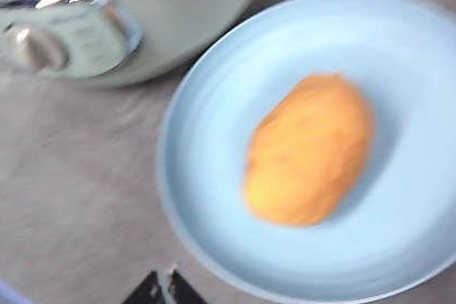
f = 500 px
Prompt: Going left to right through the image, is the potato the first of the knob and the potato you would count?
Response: No.

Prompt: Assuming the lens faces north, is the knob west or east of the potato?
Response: West.

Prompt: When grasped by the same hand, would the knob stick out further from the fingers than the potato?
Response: No.

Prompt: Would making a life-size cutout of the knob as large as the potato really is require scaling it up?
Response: Yes.

